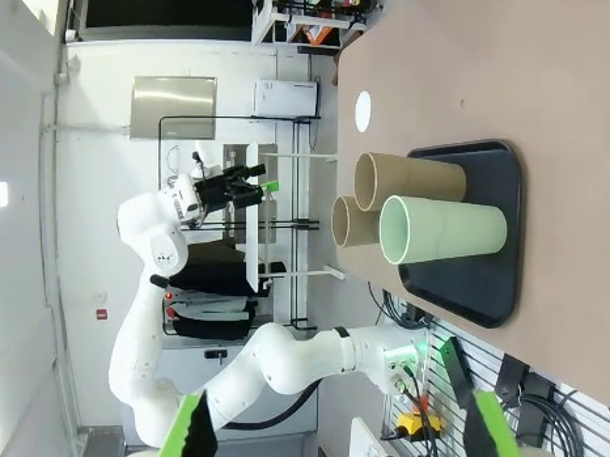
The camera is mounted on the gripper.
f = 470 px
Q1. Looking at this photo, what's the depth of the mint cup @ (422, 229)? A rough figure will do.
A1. 0.55 meters

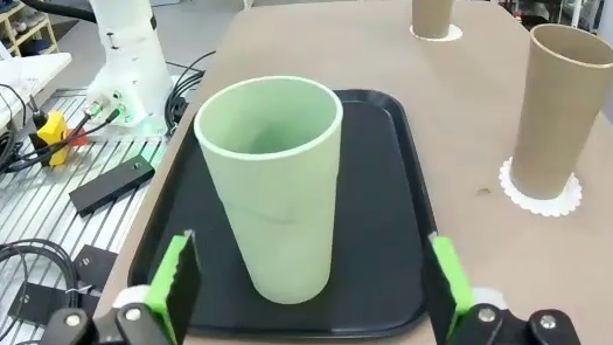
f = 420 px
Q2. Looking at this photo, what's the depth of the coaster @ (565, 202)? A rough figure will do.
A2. 0.36 meters

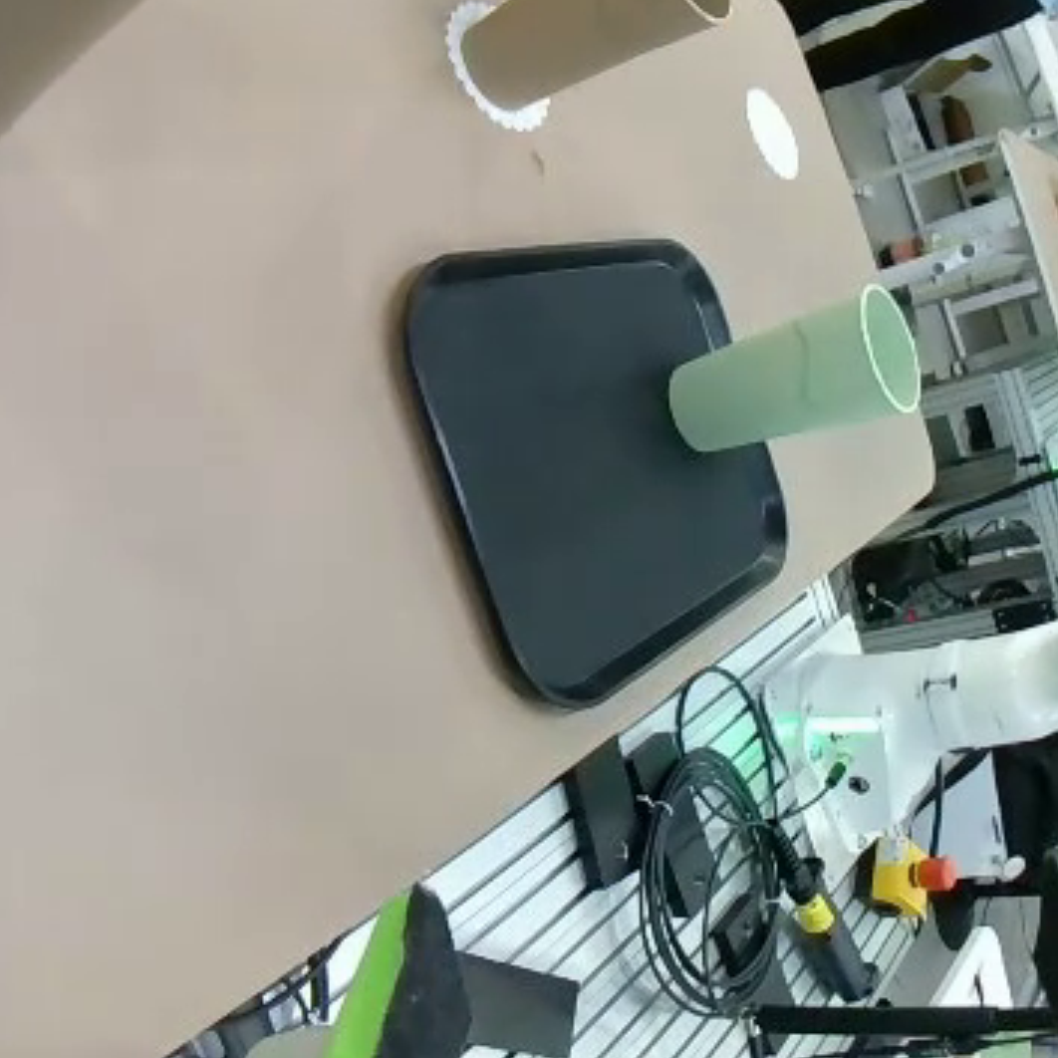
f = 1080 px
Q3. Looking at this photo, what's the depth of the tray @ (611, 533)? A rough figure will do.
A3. 0.67 meters

